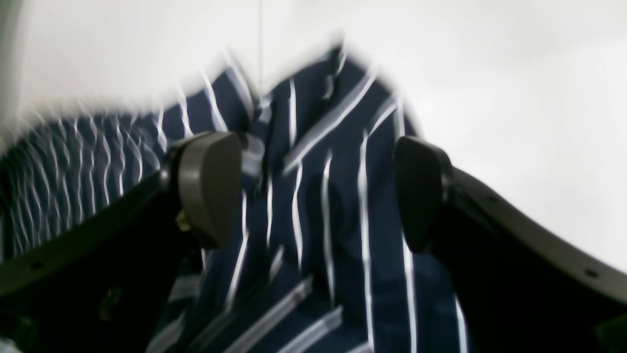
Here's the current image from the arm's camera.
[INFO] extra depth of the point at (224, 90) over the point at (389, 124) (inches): 2
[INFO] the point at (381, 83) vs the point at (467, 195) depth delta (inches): 4
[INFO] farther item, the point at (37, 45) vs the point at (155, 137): point at (37, 45)
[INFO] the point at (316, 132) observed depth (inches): 8
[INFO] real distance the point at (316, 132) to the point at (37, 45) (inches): 18
